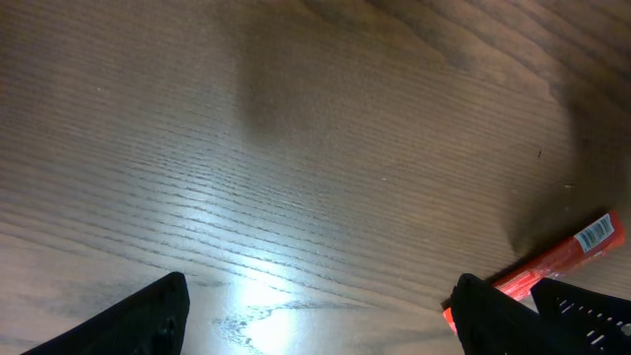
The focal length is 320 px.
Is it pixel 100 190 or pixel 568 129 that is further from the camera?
pixel 568 129

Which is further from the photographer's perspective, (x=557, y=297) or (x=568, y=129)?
(x=568, y=129)

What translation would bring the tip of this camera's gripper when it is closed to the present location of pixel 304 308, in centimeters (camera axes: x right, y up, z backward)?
(-0.9, -6.2, -13.9)

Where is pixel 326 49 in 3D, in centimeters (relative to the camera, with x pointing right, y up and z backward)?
(0.5, 7.7, -19.2)

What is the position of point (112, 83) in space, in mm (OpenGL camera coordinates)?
(-117, 54, -180)

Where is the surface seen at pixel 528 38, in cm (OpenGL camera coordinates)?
(13.8, 9.1, -20.8)

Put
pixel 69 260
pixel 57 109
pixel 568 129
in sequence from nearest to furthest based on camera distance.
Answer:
1. pixel 57 109
2. pixel 69 260
3. pixel 568 129

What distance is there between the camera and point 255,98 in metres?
0.194

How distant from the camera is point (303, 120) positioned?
0.659 ft

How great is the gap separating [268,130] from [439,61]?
117 millimetres

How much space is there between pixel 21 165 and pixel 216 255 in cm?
12.4

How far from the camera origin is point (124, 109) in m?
0.185

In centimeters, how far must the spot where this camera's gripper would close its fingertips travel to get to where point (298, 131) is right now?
12.4

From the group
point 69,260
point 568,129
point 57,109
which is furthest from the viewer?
point 568,129

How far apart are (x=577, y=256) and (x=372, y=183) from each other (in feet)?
0.579

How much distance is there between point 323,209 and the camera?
0.712 feet

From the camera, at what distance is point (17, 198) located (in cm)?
18.8

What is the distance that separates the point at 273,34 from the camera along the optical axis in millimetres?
186

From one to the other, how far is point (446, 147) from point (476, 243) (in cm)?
8.0

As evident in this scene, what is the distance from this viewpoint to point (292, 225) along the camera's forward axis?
0.711 feet

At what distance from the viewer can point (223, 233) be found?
21.1cm

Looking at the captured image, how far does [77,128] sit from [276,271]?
150 millimetres

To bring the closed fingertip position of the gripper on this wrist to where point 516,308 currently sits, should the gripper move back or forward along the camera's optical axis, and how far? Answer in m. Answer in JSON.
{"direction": "back", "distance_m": 0.025}

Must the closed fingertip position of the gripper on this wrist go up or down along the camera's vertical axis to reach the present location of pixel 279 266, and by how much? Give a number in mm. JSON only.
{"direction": "down", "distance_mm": 28}

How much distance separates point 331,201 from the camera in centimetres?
21.7

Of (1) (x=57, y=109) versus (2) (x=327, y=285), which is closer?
(1) (x=57, y=109)

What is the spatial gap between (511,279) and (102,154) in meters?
0.299
